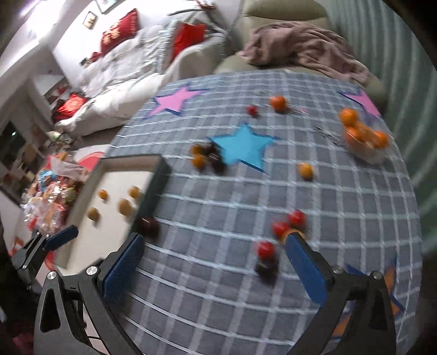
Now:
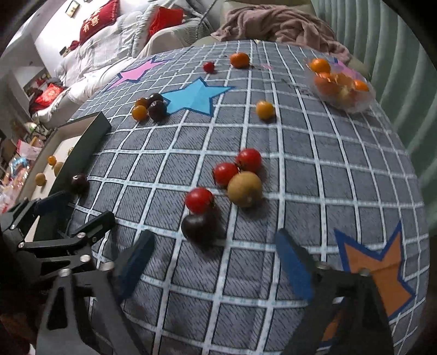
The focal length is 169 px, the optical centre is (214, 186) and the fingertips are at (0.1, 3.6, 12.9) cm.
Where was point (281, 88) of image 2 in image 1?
[316, 139]
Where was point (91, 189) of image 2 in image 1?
[162, 231]
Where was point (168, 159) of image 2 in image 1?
[233, 212]
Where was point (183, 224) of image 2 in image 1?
[258, 267]
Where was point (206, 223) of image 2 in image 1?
[272, 266]
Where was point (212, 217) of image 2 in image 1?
[274, 261]
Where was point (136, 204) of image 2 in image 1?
[213, 248]
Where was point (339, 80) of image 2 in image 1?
[366, 137]
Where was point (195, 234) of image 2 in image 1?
[264, 272]
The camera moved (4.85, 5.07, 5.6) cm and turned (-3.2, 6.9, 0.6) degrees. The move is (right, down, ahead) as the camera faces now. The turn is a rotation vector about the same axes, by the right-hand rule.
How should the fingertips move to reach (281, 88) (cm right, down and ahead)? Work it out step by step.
Match in image 1: (316, 139)
Lens distortion: too large to triangulate
Depth by eye ≈ 21.4 cm
Right of the camera ≈ 10.4 cm
Down from the camera ≈ -15.3 cm
From the fingertips = (right, down, depth) - fingertips = (10.4, -15.3, 21.4) - (0.1, 3.6, 12.9) = (10.3, -18.9, 8.5) cm
Between the fingers? no
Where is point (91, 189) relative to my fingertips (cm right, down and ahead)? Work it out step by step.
Match in image 1: (162, 231)
Lens distortion: too large to triangulate
Depth by eye ≈ 16.9 cm
Right of the camera ≈ -15.3 cm
Down from the camera ≈ 0.3 cm
From the fingertips = (right, down, depth) - fingertips = (-15.3, 0.3, 16.9) - (0.1, 3.6, 12.9) = (-15.4, -3.3, 4.0) cm
Between the fingers? no
